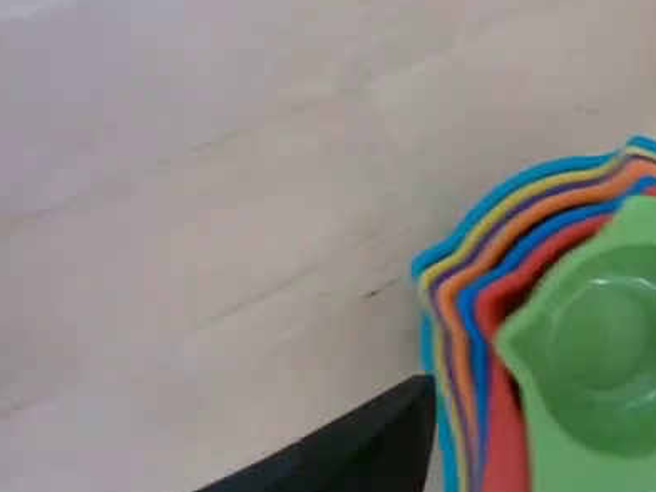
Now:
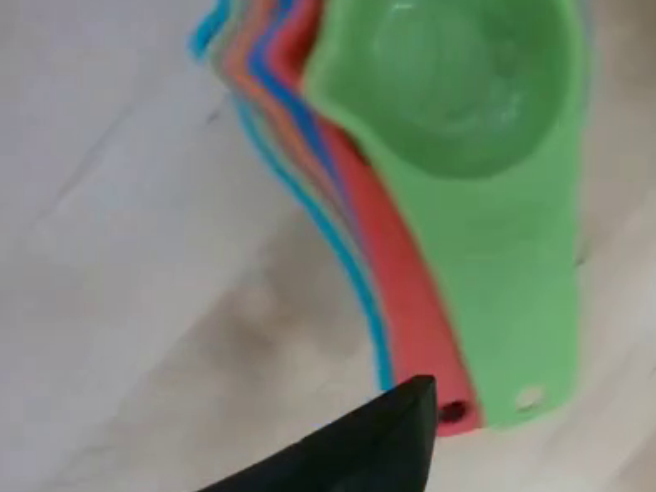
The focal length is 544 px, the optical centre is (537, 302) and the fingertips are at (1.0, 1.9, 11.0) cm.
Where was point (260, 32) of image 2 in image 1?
[474, 272]
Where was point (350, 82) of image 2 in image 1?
[533, 341]
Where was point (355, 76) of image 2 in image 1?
[538, 336]
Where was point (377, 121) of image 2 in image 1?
[541, 378]
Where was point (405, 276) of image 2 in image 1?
out of view
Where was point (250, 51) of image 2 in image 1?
[461, 287]
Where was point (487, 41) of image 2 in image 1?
[653, 332]
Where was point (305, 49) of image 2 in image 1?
[510, 306]
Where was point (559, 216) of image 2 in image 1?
out of view
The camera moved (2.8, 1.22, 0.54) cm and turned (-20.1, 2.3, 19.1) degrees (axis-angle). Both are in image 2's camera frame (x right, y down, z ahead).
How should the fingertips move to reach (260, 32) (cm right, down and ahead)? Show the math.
Same point in image 1: (474, 272)
Lens distortion: small
Without the rotation = (474, 272) rotated by (20.1, -2.3, -19.1) degrees = (406, 101)
Parallax in x = 406 - 260 = 146 px
Pixels from centre = 406 - 537 = -131 px
Depth = (focal length * move right - pixels from centre * move ahead) / parallax = (544 * 2.8 - (-131) * 0.54) / 146 = (1523.2 - (-70.74)) / 146 = 1593.94 / 146 = 10.9 cm
Right of the camera = (x - centre x) * depth / focal length = (260 - 537) * 10.9 / 544 = -5.6 cm
Down from the camera = (y - centre y) * depth / focal length = (32 - 302) * 10.9 / 544 = -5.4 cm
From the fingertips = (right, down, depth) - fingertips = (-5.6, -5.4, 10.9) - (1.0, 1.9, 11.0) = (-6.6, -7.3, -0.1) cm
Is that point where the fingertips would close? no
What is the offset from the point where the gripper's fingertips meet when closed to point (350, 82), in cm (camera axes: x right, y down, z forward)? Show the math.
Same point in image 1: (533, 341)
Lens distortion: small
Without the rotation = (533, 341) rotated by (20.1, -2.3, -19.1) degrees = (492, 153)
Parallax in x = 492 - 350 = 142 px
Pixels from centre = 492 - 537 = -45 px
Depth = (focal length * move right - pixels from centre * move ahead) / parallax = (544 * 2.8 - (-45) * 0.54) / 142 = (1523.2 - (-24.3)) / 142 = 1547.5 / 142 = 10.9 cm
Right of the camera = (x - centre x) * depth / focal length = (350 - 537) * 10.9 / 544 = -3.7 cm
Down from the camera = (y - centre y) * depth / focal length = (82 - 302) * 10.9 / 544 = -4.4 cm
From the fingertips = (right, down, depth) - fingertips = (-3.7, -4.4, 10.9) - (1.0, 1.9, 11.0) = (-4.7, -6.3, -0.1) cm
Is that point where the fingertips would close? no
